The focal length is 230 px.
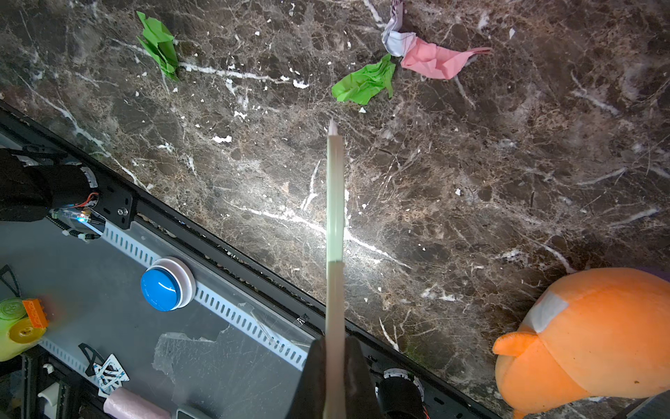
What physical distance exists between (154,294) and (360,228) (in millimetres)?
353

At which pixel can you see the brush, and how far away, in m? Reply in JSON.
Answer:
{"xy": [334, 203], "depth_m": 0.091}

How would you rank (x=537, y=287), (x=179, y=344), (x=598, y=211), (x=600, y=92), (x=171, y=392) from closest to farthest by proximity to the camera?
(x=600, y=92) → (x=598, y=211) → (x=537, y=287) → (x=179, y=344) → (x=171, y=392)

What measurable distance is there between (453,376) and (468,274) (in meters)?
0.153

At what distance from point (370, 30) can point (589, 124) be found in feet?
0.819

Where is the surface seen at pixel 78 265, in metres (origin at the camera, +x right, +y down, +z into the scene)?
(-0.505, 0.088, 0.467)

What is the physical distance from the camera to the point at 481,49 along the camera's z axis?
9.61 inches

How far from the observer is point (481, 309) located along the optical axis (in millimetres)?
312

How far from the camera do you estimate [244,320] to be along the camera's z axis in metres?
0.405

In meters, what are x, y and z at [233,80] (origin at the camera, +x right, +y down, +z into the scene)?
(-0.134, -0.173, 0.317)

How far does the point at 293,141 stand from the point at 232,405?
48.4 cm

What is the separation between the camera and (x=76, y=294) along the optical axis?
0.488 meters

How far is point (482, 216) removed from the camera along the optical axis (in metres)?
0.286

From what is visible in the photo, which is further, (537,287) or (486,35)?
(537,287)

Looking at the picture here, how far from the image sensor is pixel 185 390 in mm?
481

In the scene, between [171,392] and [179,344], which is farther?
[171,392]

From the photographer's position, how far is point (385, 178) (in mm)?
303

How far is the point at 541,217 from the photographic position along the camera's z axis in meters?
0.273
